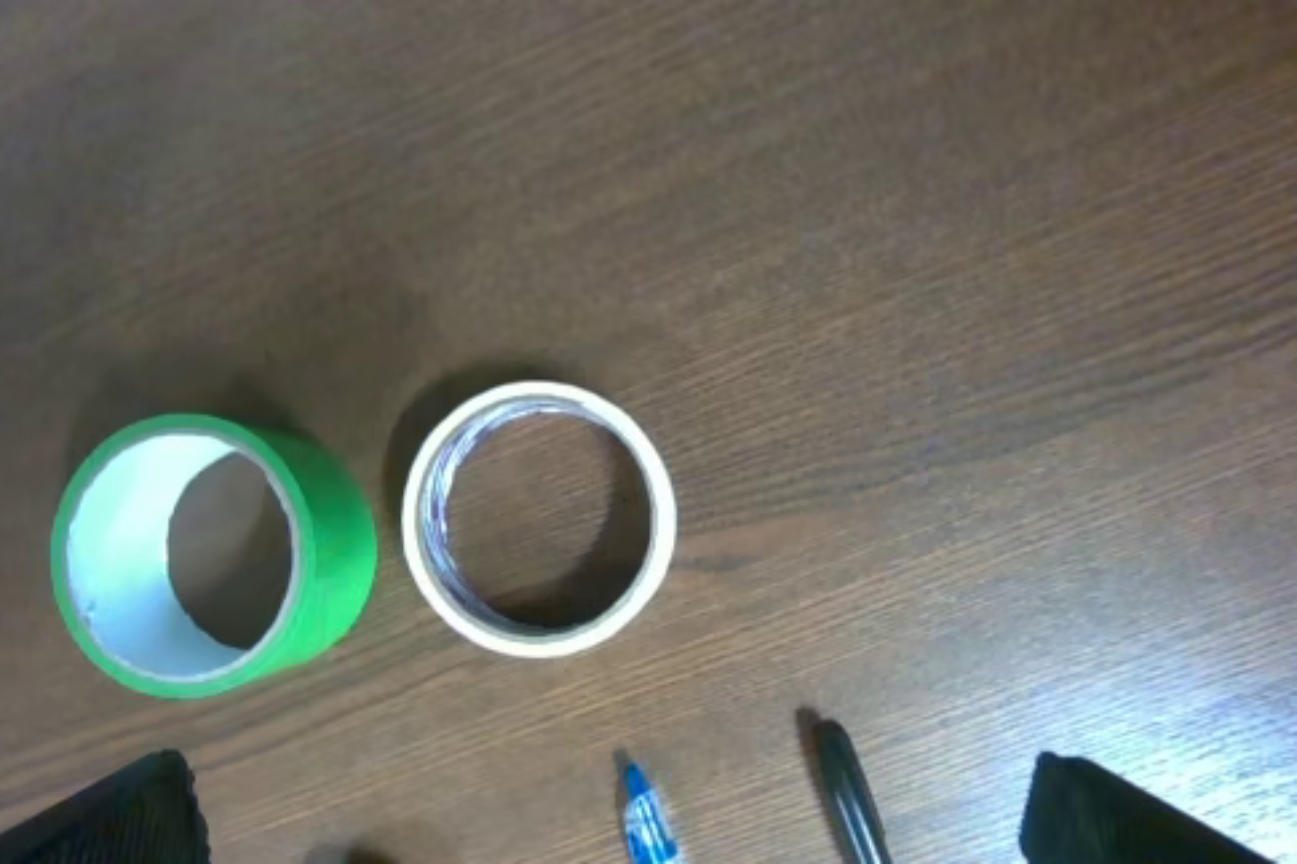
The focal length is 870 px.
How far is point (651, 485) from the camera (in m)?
0.28
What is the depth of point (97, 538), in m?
0.29
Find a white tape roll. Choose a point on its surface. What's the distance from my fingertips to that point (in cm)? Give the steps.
Where the fingertips would meet: pixel (618, 797), depth ≈ 9.5 cm
White tape roll: pixel (525, 399), depth ≈ 29.1 cm
Forward = object depth - fingertip depth = 29.1 - 9.5 = 19.6 cm
Right of the fingertips ≈ -3.2 cm
Down from the fingertips ≈ -6.1 cm
Distance = √(forward² + right² + down²) = √(19.6² + (-3.2)² + (-6.1)²) = 20.8 cm
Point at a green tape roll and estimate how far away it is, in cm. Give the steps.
Location: (137, 632)
Edges: (213, 418), (213, 694)
Span in pixels = 694 - 418 = 276 px
Physical span ≈ 8.6 cm
Distance = focal length · physical span / span in pixels = 870 · 8.6 / 276 = 27.1 cm
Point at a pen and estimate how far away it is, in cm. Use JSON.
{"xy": [838, 763], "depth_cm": 28.9}
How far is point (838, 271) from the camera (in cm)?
30.4
